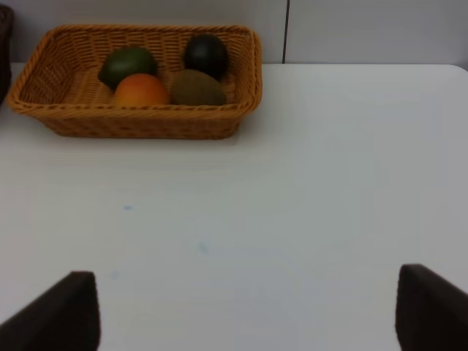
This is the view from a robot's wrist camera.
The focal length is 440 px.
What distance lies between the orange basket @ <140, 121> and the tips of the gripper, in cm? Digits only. 37.0
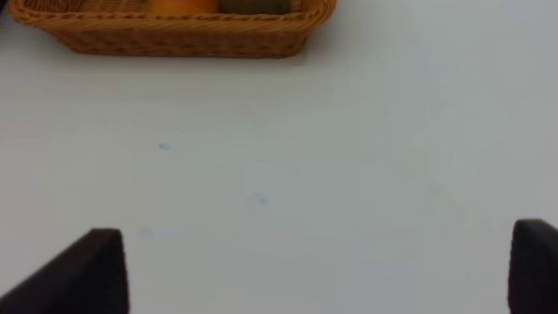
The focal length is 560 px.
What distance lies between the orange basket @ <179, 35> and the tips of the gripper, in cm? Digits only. 37.1
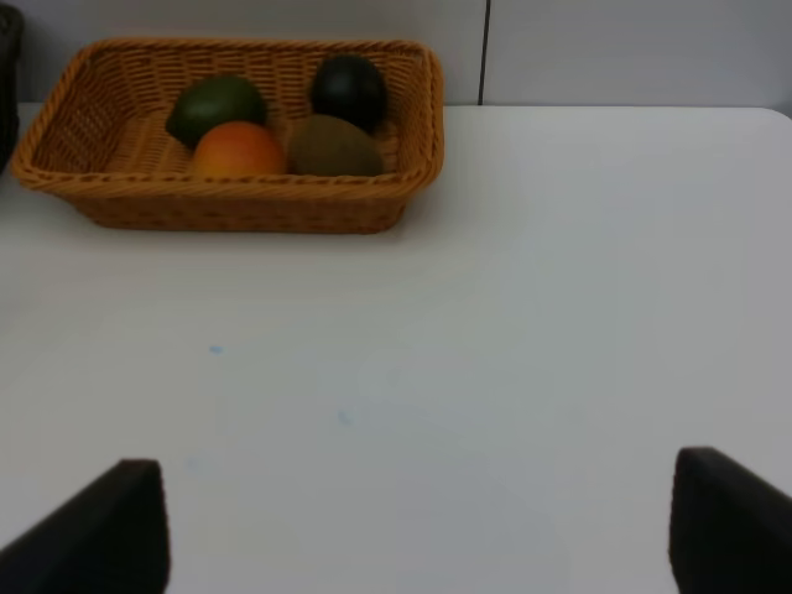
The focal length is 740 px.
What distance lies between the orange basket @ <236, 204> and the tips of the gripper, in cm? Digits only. 41.9
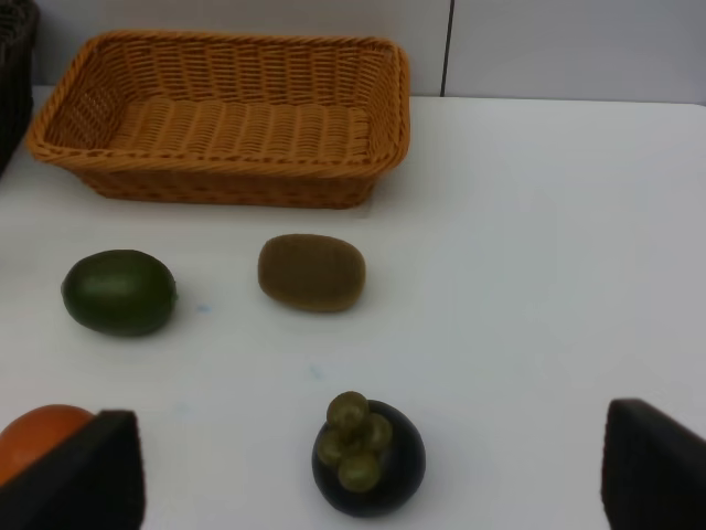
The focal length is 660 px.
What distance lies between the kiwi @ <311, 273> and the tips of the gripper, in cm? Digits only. 33.9
